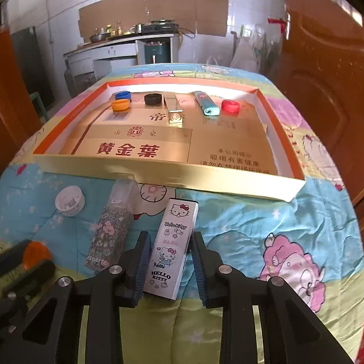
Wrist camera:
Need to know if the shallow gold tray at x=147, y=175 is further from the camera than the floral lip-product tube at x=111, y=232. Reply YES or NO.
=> YES
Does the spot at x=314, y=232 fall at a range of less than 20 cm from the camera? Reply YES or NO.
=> YES
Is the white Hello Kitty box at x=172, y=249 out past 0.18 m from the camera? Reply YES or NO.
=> NO
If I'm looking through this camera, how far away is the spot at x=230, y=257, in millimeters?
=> 120 mm
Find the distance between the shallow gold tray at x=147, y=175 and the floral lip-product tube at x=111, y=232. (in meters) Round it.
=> 0.06 m
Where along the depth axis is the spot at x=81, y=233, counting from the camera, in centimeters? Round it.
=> 13 cm
